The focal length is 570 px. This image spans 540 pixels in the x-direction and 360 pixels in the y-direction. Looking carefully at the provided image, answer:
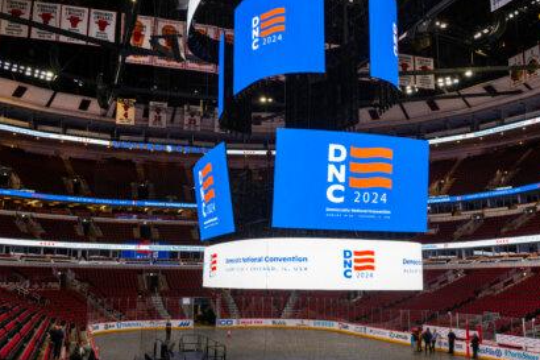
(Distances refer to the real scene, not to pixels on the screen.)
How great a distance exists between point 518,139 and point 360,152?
35.6m

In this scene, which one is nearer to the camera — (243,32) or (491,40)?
(243,32)

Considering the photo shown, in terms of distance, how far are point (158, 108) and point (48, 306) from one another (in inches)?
497

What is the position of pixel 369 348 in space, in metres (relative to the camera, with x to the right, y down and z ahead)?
(4.48, 7.57, 26.00)

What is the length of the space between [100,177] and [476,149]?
3065 centimetres

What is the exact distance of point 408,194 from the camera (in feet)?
40.4

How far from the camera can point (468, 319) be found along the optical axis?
25.7 metres

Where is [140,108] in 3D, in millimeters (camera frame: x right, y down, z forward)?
(-9920, -5455, 43500)

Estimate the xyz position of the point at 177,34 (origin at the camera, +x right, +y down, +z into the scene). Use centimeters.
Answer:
(-316, -493, 1919)

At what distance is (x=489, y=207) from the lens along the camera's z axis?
40570mm

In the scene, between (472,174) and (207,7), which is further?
(472,174)

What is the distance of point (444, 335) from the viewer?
26.2m

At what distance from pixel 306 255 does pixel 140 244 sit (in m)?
33.6

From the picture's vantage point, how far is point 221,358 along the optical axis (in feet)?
63.1

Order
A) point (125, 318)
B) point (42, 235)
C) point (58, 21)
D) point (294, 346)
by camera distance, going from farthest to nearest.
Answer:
point (42, 235) → point (125, 318) → point (294, 346) → point (58, 21)

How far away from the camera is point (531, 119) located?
36910mm

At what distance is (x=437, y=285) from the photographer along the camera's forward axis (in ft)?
121

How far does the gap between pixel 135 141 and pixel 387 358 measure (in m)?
30.3

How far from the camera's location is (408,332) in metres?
28.2

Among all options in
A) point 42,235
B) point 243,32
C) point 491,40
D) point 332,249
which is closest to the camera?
point 332,249

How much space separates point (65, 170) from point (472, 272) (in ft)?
103

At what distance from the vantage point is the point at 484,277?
33936mm
